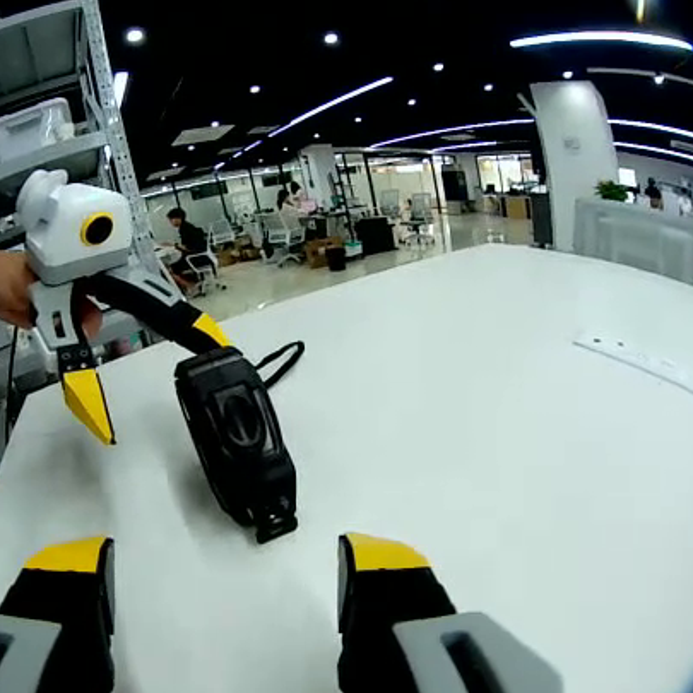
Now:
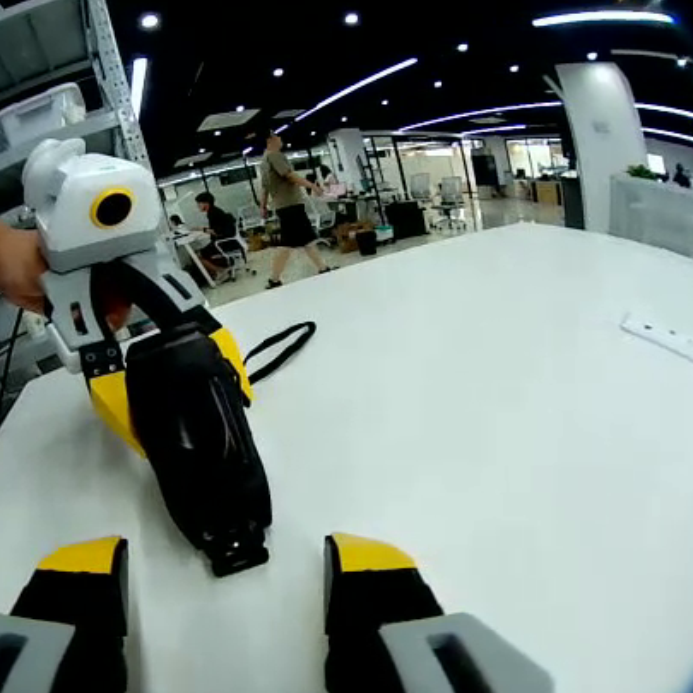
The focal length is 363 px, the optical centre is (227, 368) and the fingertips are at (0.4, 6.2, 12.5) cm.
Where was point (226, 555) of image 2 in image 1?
[268, 524]
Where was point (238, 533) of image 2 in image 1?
[272, 509]
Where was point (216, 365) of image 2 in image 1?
[253, 380]
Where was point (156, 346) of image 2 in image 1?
[202, 365]
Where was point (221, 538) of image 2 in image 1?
[260, 514]
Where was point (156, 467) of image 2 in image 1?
[204, 461]
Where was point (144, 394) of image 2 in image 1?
[194, 402]
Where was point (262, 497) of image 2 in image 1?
[290, 482]
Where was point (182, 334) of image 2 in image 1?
[224, 356]
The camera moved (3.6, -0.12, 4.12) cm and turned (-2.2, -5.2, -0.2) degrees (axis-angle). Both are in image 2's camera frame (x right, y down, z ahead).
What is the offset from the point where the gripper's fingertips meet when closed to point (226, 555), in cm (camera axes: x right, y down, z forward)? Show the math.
Same point in image 1: (268, 524)
Lens distortion: noticeable, but triangulation still works here
With the camera's turn undone = (268, 524) rotated by (2.2, 5.2, 0.2) degrees = (300, 510)
Disparity in x = 300 - 226 = 74 px
Pixels from centre = 300 - 227 = 73 px
Depth = (focal length * move right - pixels from centre * move ahead) / disparity = (363 * 3.6 - 73 * 4.12) / 74 = (1306.8 - 300.76) / 74 = 1006.04 / 74 = 13.6 cm
Right of the camera ≈ -0.1 cm
Down from the camera ≈ 7.7 cm
From the fingertips = (right, down, depth) - fingertips = (-0.1, 7.7, 13.6) - (0.4, 6.2, 12.5) = (-0.5, 1.5, 1.1) cm
Is that point where the fingertips would close? maybe
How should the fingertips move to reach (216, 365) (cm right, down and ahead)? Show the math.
Same point in image 1: (253, 380)
Lens distortion: small
With the camera's turn undone = (253, 380) rotated by (2.2, 5.2, 0.2) degrees = (286, 366)
Disparity in x = 286 - 216 = 70 px
Pixels from centre = 286 - 227 = 59 px
Depth = (focal length * move right - pixels from centre * move ahead) / disparity = (363 * 3.6 - 59 * 4.12) / 70 = (1306.8 - 243.08) / 70 = 1063.72 / 70 = 15.2 cm
Right of the camera = (x - centre x) * depth / focal length = (216 - 227) * 15.2 / 363 = -0.5 cm
Down from the camera = (y - centre y) * depth / focal length = (365 - 368) * 15.2 / 363 = -0.1 cm
From the fingertips = (right, down, depth) - fingertips = (-0.5, -0.1, 15.2) - (0.4, 6.2, 12.5) = (-0.9, -6.3, 2.7) cm
Is that point where the fingertips would close? no
